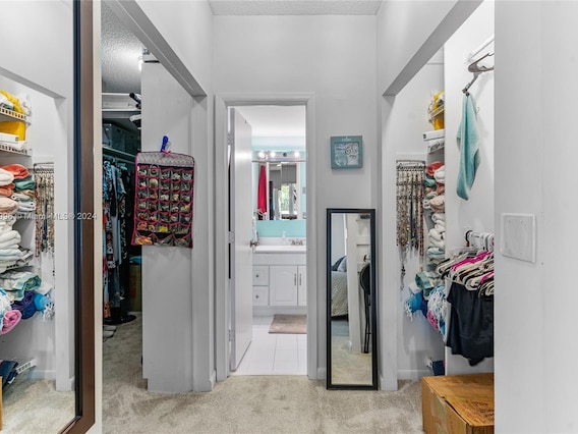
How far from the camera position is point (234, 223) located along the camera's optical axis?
9.27 feet

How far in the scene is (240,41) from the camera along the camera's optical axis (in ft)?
8.62

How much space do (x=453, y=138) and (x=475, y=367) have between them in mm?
1366

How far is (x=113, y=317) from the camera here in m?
4.02

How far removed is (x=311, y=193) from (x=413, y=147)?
0.85 metres

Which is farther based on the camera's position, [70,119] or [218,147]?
[218,147]

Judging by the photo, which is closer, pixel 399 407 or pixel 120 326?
pixel 399 407

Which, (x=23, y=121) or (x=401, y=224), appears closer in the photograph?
(x=23, y=121)

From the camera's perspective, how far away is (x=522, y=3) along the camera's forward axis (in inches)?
37.8

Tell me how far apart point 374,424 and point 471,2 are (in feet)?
7.18

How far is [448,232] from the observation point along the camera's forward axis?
2194 mm

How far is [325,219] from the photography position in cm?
263

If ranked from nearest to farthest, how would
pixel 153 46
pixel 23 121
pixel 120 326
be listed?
pixel 23 121
pixel 153 46
pixel 120 326

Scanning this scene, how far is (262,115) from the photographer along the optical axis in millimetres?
3884

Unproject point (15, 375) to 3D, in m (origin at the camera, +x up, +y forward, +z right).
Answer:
(-0.38, 0.86, -0.66)

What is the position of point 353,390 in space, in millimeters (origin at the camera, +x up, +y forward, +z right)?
(-1226, 2480, 458)

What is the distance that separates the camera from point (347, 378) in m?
2.52

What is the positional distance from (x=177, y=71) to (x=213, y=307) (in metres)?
1.60

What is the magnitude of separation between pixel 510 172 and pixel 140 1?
1502 millimetres

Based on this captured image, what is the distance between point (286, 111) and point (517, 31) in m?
2.88

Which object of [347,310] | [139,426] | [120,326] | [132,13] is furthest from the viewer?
[120,326]

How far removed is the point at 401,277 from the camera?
2.66 metres

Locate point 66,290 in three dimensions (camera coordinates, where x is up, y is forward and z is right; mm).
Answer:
(-207, 994, -624)
